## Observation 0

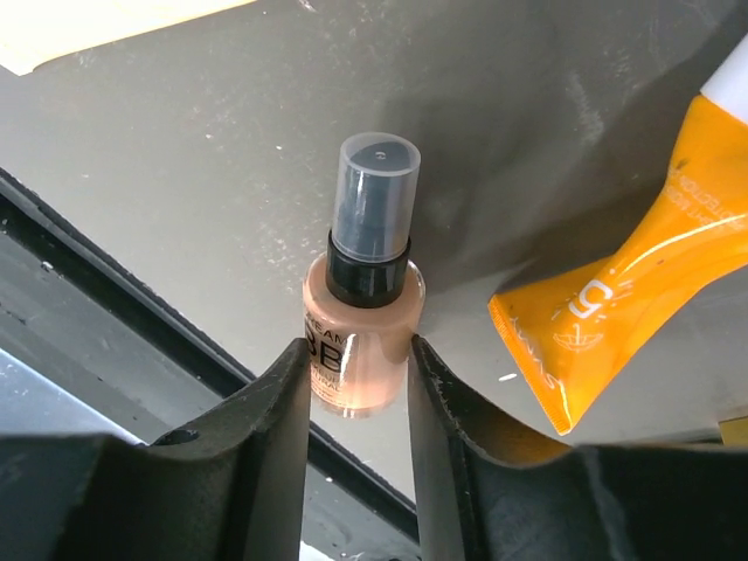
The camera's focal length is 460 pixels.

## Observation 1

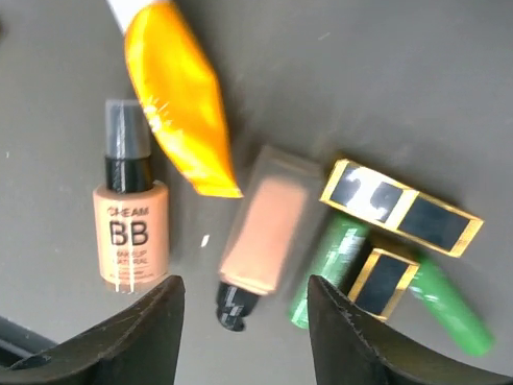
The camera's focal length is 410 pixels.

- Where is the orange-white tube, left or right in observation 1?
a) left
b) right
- a
